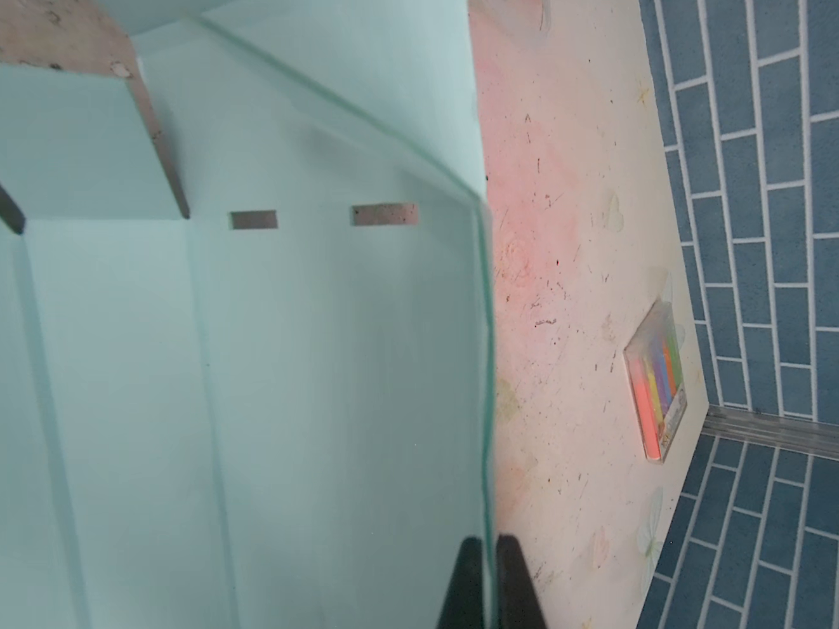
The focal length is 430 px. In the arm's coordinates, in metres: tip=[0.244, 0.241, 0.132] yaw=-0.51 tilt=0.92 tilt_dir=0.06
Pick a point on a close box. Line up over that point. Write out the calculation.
Close box: pixel (129, 377)
Spot straight below the gripper: (265, 444)
Offset right in the picture ≈ -0.043 m
Offset up in the picture ≈ 0.031 m
Picture right, in the arm's axes = (cos(yaw), sin(yaw)) = (cos(-0.51), sin(-0.51)) = (0.873, -0.488)
Picture up, in the arm's axes = (-sin(yaw), cos(yaw)) = (0.488, 0.873)
Move = offset right × picture right + offset up × picture up = -0.043 × (0.873, -0.488) + 0.031 × (0.488, 0.873) = (-0.022, 0.048) m
New position = tip + move = (0.244, 0.241) + (-0.022, 0.048) = (0.222, 0.289) m
Length of the move = √((-0.022)² + 0.048²) = 0.053 m
Lined up before the move (within 0.02 m)? 0.053 ≥ 0.02, so no
